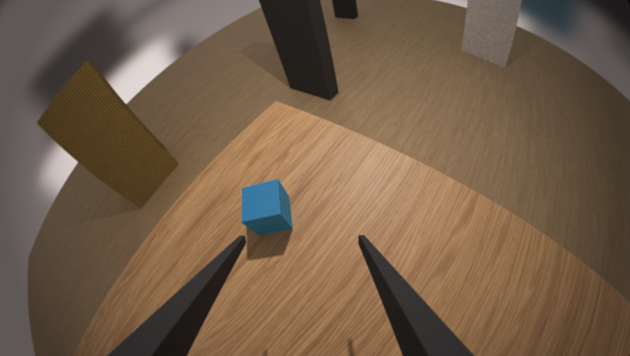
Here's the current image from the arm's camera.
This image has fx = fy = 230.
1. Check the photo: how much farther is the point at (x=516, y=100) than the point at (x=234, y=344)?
around 105.9 cm
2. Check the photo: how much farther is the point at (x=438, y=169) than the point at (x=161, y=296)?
around 87.8 cm
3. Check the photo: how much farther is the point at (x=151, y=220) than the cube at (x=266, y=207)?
around 111.7 cm
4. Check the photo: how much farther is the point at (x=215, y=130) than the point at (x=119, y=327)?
around 148.8 cm
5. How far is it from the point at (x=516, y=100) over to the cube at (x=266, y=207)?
around 208.7 cm
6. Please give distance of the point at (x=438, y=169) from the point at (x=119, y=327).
around 137.6 cm
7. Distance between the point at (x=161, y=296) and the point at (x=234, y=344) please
around 13.6 cm
